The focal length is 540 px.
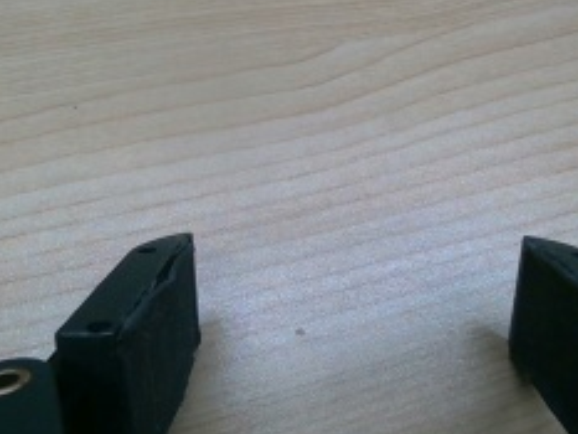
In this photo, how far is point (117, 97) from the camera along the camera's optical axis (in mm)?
145

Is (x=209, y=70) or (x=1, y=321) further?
(x=209, y=70)

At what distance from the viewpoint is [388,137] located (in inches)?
5.38

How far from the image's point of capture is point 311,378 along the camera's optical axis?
0.105 meters

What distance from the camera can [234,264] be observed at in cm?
11.9

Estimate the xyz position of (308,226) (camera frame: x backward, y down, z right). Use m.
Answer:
(-0.123, 0.002, 0.005)

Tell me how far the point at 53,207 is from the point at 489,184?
0.339 feet

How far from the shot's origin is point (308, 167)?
0.434 ft

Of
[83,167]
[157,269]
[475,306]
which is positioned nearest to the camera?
[157,269]

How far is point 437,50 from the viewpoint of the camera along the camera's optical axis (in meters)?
0.153

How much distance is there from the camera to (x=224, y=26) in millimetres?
159

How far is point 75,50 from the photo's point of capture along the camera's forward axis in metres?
0.155

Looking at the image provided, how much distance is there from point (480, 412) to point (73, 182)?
10.4 centimetres

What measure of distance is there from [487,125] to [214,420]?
0.098m

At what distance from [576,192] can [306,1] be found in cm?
9.5

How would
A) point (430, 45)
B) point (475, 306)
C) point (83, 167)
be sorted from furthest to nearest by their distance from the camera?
point (430, 45), point (83, 167), point (475, 306)

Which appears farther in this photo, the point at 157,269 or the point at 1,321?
the point at 1,321

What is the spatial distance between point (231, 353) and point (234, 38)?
9.2 cm

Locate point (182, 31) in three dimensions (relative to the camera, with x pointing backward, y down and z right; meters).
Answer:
(-0.159, -0.053, -0.031)

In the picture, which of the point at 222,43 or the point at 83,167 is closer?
the point at 83,167

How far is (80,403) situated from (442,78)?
12.2 cm

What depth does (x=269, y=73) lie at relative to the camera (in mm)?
149

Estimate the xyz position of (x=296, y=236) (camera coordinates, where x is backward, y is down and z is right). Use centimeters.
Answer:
(-12.2, 0.5, 0.2)
